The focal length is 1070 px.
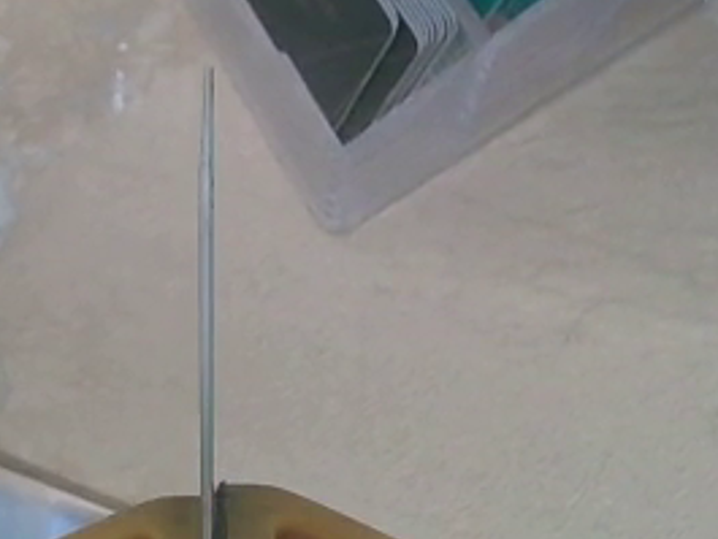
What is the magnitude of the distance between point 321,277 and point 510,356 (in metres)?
0.044

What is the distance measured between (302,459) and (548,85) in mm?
97

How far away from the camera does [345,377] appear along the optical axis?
0.239 meters

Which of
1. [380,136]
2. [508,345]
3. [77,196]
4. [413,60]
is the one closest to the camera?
[413,60]

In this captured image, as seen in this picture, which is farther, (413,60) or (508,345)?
(508,345)

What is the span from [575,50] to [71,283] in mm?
128

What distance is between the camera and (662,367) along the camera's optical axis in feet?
0.734

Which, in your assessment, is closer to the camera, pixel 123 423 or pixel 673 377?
pixel 673 377

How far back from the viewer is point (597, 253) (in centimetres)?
22.7

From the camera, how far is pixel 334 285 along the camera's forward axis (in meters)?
0.240

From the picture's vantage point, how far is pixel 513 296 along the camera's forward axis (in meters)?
0.231

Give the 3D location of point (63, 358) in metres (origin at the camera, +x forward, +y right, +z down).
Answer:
(0.255, -0.072, 0.022)

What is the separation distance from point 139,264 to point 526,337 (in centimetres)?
9.0

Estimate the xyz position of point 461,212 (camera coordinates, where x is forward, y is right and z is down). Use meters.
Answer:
(0.234, 0.022, -0.013)

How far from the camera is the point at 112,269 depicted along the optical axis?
9.97 inches

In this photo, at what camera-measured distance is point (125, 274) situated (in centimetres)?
25.2

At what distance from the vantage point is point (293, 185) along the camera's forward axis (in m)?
0.243
